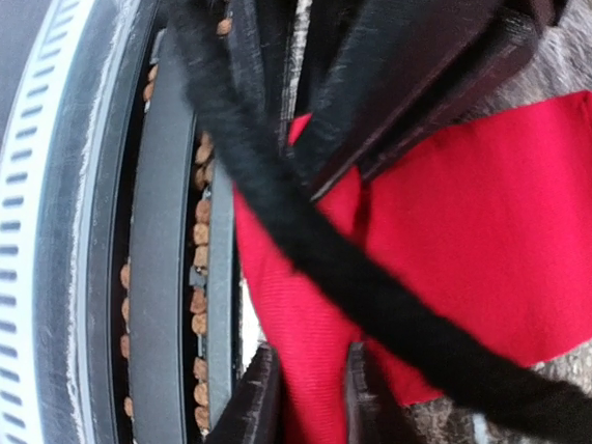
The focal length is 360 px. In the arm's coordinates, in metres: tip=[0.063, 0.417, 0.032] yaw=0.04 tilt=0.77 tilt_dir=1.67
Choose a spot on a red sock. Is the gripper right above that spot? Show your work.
Red sock: pixel (511, 219)
Going straight down, the gripper lands at: (314, 360)
Gap right in the image ≈ 0.059 m
Gap up in the image ≈ 0.038 m
Image right, in the arm's axes = (cos(yaw), sin(yaw)) = (cos(0.04), sin(0.04)) = (0.999, 0.040)
Image up, in the arm's axes = (-sin(yaw), cos(yaw)) = (-0.040, 0.999)
Move = gap right × image right + gap up × image up = 0.059 × (0.999, 0.040) + 0.038 × (-0.040, 0.999) = (0.057, 0.040) m
Target = tip + move = (0.063, 0.417) + (0.057, 0.040) = (0.120, 0.457) m
Distance to move = √(0.057² + 0.040²) = 0.070 m
Lined up (within 0.02 m)? 0.070 ≥ 0.02, so no
